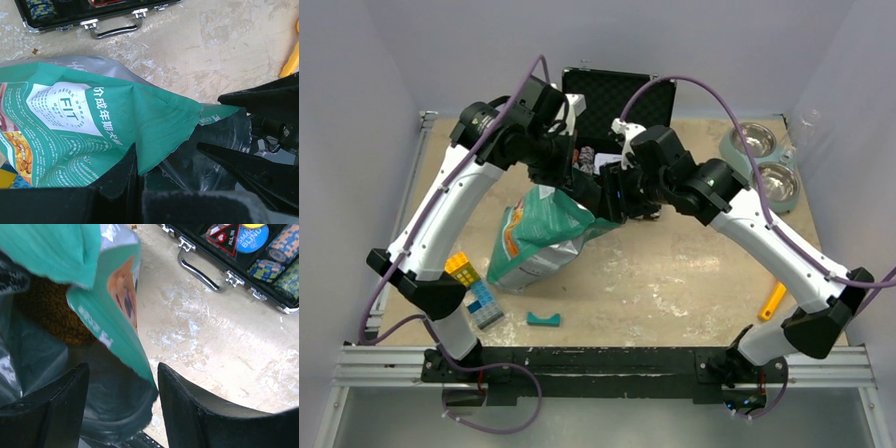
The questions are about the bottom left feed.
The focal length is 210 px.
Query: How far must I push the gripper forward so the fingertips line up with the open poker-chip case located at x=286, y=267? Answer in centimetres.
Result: 21.3 centimetres from the fingertips.
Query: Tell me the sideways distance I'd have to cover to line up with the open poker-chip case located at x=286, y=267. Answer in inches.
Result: About 9.8 inches right, I think.
